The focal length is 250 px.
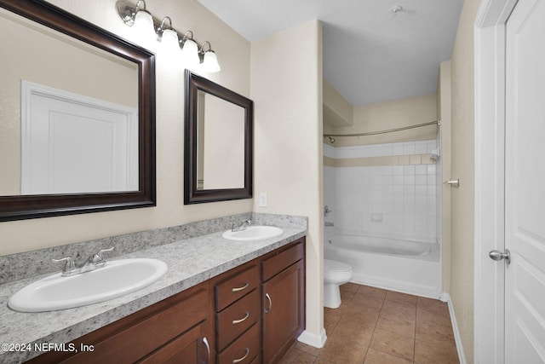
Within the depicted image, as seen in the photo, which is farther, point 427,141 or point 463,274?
point 427,141

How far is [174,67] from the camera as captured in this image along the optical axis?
160cm

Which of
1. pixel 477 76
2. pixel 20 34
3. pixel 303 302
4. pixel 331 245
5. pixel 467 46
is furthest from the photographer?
pixel 331 245

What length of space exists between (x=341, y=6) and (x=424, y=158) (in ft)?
8.30

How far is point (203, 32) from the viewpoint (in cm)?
180

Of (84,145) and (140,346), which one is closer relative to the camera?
(140,346)

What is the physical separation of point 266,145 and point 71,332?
1.71 m

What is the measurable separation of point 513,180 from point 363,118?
3.06m

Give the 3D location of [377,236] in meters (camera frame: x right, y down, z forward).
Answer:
(1.55, 0.81, 3.75)

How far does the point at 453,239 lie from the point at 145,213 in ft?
8.30

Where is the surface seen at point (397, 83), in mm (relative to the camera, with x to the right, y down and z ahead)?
(1504, -1191, 3059)

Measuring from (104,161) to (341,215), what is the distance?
3.44m

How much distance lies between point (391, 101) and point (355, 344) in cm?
319

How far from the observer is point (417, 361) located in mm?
1712

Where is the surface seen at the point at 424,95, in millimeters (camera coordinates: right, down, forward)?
(2085, -1180, 3480)

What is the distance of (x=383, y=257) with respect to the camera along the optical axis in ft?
9.57

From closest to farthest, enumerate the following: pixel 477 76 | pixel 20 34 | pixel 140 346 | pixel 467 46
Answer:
1. pixel 140 346
2. pixel 20 34
3. pixel 477 76
4. pixel 467 46

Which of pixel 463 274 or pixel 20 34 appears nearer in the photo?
pixel 20 34

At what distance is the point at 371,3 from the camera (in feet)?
5.65

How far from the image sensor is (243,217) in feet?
6.97

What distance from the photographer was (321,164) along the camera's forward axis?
6.40 ft

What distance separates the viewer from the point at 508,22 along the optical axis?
3.59ft

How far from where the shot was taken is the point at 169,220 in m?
1.55
